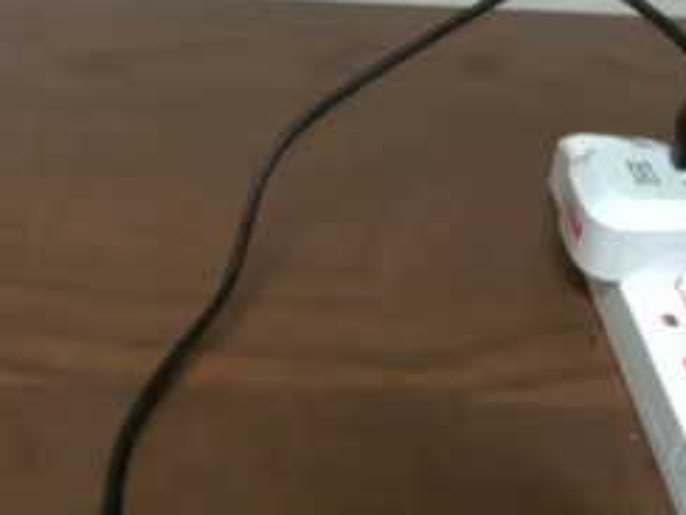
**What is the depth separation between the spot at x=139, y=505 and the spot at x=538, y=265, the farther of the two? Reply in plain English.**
The difference in camera distance, the spot at x=538, y=265 minus the spot at x=139, y=505, is 10 cm.

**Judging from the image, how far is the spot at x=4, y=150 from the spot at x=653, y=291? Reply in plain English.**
Measured point to point, the spot at x=4, y=150 and the spot at x=653, y=291 are 30 cm apart.

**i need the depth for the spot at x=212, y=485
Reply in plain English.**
Along the camera's viewing axis, the spot at x=212, y=485 is 29 cm out.

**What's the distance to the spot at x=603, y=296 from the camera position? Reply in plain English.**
The image puts the spot at x=603, y=296 at a depth of 35 cm.

